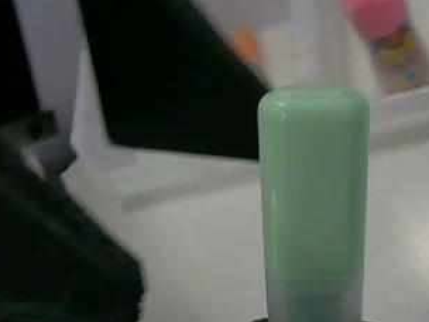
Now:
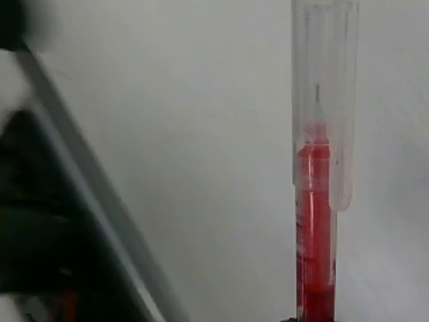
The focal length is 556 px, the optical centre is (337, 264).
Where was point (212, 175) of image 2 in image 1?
out of view
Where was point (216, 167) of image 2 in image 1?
out of view
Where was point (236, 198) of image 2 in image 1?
out of view
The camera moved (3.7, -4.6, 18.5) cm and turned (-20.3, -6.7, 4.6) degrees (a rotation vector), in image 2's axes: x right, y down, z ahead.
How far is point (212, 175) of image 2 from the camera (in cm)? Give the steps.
Match in image 1: out of view, so can't triangulate
Estimated depth ≈ 29.9 cm
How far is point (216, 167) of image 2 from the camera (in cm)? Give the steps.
Match in image 1: out of view, so can't triangulate
Estimated depth ≈ 29.7 cm
